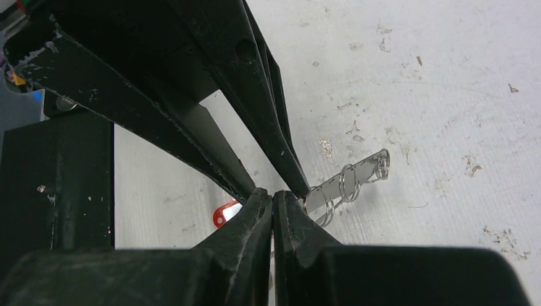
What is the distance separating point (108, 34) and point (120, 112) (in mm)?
28

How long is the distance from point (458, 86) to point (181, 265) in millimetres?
351

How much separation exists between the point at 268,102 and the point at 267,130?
0.041ft

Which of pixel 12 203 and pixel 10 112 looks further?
pixel 10 112

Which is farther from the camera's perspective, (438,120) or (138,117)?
(438,120)

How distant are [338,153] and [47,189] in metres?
0.314

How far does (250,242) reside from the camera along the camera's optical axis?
83mm

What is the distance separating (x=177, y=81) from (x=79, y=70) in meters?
0.046

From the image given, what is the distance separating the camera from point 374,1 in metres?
0.367

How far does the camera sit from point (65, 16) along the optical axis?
0.097 m

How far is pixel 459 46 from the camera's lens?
32.8cm

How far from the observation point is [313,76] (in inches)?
13.52

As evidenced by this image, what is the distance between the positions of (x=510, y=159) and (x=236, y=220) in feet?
0.955

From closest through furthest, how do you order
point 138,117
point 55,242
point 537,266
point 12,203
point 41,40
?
point 41,40, point 138,117, point 537,266, point 55,242, point 12,203

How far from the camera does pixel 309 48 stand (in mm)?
358

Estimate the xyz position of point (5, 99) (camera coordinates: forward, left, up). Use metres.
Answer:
(0.404, 0.337, 0.067)

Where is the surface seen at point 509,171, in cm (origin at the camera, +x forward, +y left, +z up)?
(27.5, -21.7, -1.7)

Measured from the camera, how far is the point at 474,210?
0.268 meters

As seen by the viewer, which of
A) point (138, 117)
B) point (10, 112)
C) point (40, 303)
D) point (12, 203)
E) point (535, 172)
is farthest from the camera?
point (10, 112)

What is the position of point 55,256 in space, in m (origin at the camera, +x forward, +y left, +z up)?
(0.034, 0.024, -0.011)

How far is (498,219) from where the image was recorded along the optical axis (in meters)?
0.263

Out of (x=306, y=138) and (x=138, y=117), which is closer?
(x=138, y=117)

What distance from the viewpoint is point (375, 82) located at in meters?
0.329
